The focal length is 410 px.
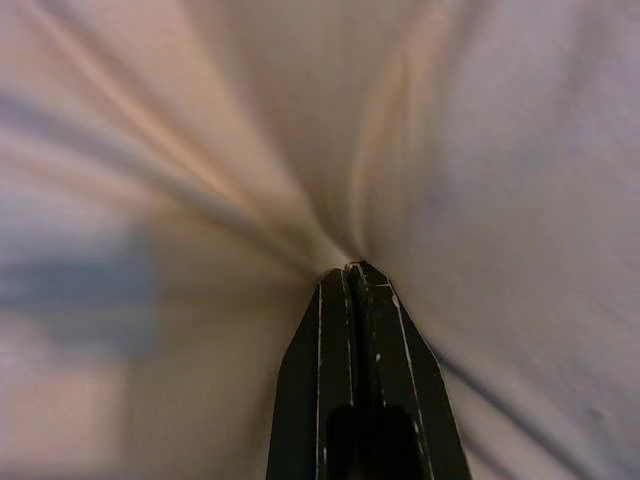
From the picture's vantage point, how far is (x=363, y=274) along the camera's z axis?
8.8 cm

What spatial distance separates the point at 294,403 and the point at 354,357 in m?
0.012

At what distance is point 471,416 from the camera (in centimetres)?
7.5

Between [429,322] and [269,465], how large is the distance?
0.126 ft

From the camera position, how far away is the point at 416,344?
0.070m

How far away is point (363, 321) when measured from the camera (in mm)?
73

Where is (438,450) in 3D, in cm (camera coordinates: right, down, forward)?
(1.8, 3.2, 6.2)

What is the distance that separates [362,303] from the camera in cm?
7.9

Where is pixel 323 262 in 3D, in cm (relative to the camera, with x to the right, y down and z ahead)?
(0.0, 0.6, 9.8)

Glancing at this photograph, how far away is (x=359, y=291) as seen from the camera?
84 mm

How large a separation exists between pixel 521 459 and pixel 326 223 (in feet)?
0.200

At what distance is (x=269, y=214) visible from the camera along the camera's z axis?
3.62 inches

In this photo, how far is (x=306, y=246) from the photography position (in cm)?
9.6

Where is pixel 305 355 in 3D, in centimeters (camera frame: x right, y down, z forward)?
(-0.3, 2.0, 7.2)

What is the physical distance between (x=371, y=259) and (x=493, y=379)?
0.035 m

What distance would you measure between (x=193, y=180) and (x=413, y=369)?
5.6 centimetres

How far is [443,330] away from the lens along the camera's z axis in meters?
0.078
